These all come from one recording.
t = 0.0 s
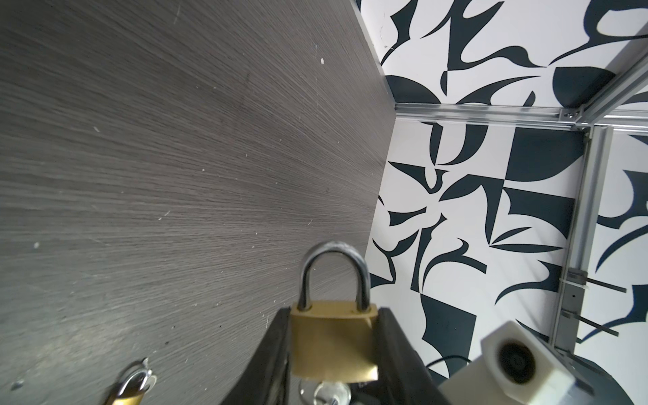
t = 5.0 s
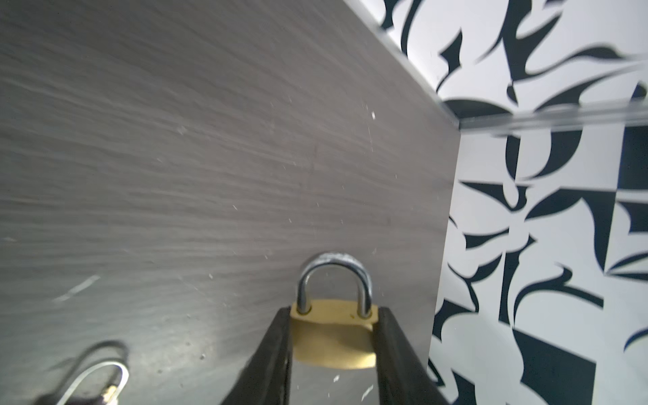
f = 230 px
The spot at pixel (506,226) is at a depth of 585 millimeters.
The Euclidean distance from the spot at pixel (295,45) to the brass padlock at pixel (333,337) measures 270 millimeters.
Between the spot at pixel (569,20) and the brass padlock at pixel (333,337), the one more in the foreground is the brass padlock at pixel (333,337).
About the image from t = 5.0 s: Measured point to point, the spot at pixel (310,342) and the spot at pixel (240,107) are 203 millimeters apart.
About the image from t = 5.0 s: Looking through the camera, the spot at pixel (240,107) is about 218 millimeters away.
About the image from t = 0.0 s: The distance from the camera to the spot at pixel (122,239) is 148 millimeters.
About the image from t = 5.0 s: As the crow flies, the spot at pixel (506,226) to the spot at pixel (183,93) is 715 millimeters.
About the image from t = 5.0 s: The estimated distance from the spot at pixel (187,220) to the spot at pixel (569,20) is 549 millimeters.
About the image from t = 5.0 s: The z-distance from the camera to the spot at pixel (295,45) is 254 millimeters.
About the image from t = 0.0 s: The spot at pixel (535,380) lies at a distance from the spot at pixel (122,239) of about 264 millimeters.
